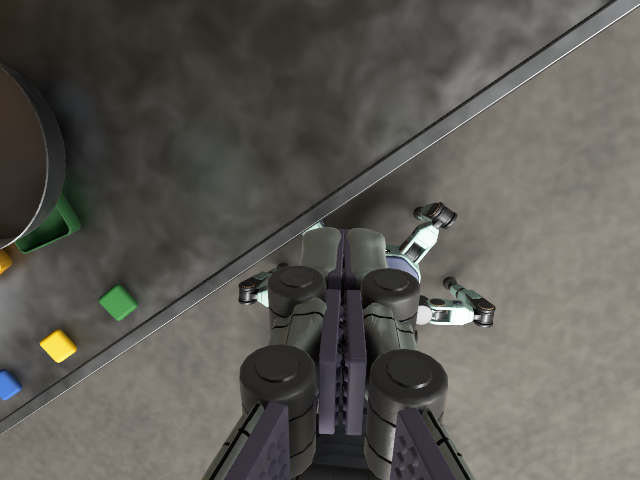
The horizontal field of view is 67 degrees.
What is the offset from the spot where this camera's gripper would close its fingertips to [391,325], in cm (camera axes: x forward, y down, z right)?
(-3.2, 0.5, 1.0)

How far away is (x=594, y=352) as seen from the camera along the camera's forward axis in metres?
1.68

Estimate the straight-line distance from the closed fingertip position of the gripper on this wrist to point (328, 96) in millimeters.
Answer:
537

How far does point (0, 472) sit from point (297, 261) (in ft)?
5.93

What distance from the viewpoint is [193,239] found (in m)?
0.73

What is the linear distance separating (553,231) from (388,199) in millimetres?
544

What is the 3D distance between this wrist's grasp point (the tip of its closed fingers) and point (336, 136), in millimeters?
536

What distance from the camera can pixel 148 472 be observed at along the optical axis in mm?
2120

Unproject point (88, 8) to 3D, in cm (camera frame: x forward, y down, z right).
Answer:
(63.5, -30.7, -30.7)

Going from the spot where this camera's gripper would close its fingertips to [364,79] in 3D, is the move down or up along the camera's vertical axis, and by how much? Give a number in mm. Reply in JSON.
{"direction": "up", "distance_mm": 223}

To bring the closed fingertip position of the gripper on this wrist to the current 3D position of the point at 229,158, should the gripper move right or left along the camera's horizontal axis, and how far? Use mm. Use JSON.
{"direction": "left", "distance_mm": 135}

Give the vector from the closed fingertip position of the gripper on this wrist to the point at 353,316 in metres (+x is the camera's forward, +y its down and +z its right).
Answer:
(-0.031, 0.004, 0.001)

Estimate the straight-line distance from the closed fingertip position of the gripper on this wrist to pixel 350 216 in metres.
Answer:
1.49

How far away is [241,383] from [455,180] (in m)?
1.54

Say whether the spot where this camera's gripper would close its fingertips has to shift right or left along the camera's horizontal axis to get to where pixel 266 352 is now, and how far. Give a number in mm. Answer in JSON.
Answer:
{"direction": "left", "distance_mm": 17}

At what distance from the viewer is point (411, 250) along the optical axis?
1365 millimetres

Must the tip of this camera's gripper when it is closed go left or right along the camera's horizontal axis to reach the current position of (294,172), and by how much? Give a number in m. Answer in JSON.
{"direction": "left", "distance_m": 0.043}

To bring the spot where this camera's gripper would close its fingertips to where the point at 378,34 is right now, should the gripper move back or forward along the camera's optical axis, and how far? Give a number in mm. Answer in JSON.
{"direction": "forward", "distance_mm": 465}

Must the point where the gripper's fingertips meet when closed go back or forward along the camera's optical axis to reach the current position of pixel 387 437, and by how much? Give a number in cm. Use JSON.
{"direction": "back", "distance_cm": 4.8}

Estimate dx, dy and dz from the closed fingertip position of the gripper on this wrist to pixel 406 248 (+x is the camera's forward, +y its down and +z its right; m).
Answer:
(1.220, 0.010, 0.239)
